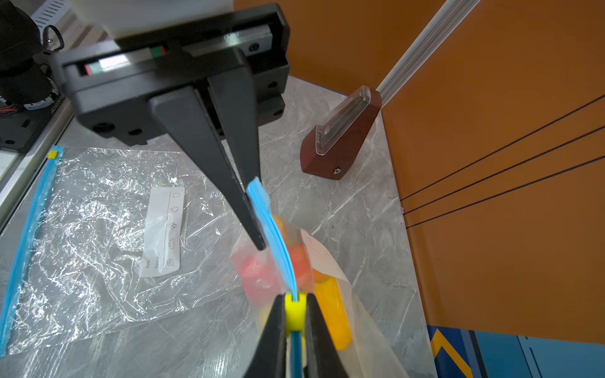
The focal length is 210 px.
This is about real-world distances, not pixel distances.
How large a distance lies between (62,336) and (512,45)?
0.823m

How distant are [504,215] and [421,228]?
0.170m

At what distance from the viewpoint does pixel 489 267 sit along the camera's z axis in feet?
1.253

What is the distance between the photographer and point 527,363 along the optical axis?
0.320m

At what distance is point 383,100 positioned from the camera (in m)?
0.712

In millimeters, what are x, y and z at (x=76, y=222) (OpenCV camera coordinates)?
(-324, 52, 312)

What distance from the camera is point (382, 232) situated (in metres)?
0.502

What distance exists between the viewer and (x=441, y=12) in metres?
0.514

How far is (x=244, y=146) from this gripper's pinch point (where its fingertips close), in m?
0.074

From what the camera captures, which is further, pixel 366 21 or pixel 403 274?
pixel 366 21

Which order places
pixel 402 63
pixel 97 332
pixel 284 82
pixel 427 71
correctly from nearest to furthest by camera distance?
pixel 284 82 → pixel 97 332 → pixel 427 71 → pixel 402 63

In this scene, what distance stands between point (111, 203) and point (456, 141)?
676 millimetres

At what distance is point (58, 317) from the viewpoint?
0.268 m

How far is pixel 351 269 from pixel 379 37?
22.19 inches

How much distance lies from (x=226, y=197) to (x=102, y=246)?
1.091ft

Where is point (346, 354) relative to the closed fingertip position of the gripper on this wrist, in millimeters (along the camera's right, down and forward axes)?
(81, 211, 255)

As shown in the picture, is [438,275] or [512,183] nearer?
[512,183]

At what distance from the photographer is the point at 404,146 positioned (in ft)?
2.012

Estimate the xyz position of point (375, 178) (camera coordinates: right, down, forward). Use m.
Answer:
(0.211, -0.016, 0.568)

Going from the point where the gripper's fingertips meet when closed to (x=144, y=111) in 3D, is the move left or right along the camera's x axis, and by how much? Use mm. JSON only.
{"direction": "left", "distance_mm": 71}

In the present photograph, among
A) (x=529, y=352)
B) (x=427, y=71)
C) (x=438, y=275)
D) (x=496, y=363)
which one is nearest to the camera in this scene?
(x=529, y=352)

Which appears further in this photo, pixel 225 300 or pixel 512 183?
pixel 512 183

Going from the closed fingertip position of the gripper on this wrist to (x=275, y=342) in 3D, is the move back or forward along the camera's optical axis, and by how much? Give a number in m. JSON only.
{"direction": "back", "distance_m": 0.028}

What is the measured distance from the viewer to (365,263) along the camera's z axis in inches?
17.86

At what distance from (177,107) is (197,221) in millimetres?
317

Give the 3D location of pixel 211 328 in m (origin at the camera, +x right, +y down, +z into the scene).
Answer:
(-0.127, 0.201, 0.317)

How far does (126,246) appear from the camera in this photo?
0.321 metres
